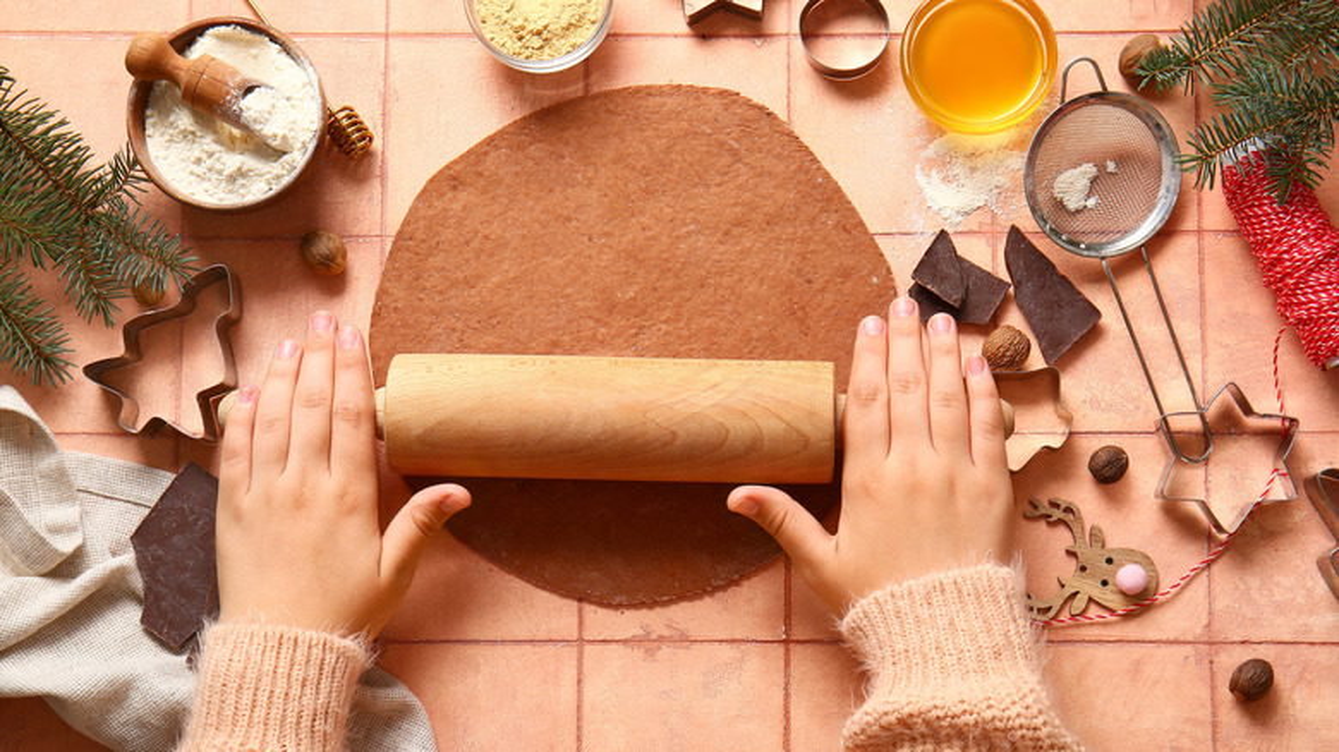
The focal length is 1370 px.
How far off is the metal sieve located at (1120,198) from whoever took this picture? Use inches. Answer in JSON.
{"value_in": 28.9}

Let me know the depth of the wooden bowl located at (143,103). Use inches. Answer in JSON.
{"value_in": 27.9}

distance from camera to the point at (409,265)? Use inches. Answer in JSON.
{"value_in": 28.9}

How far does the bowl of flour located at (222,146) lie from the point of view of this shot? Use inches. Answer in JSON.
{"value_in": 28.0}

